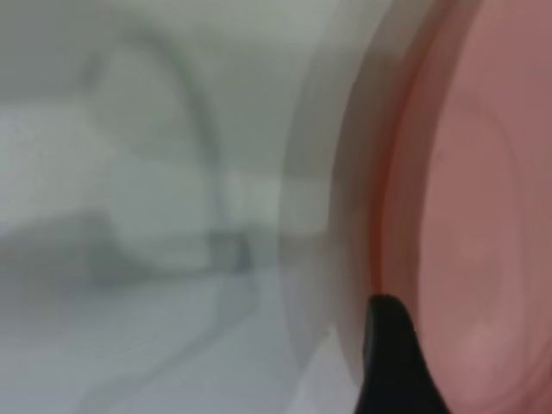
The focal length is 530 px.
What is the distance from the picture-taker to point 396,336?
0.343 feet

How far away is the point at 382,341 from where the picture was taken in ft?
0.337

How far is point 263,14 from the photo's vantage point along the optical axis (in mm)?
143

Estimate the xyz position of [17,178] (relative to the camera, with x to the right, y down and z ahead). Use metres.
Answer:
(-0.057, -0.007, 0.114)

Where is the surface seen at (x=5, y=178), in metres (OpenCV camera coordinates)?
(-0.058, -0.007, 0.113)

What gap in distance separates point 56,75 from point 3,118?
0.014 metres

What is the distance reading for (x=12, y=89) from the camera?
11.1 centimetres

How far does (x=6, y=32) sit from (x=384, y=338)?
0.098 m

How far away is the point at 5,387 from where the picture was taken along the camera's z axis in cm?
11.9

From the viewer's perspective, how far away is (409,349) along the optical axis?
0.100 metres

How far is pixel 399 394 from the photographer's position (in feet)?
0.281

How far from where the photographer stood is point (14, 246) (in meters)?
0.116

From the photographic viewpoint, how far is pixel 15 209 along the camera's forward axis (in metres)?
0.115

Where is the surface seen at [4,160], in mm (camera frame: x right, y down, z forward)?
(-58, -11, 112)

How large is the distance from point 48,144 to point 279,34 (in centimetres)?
6.8
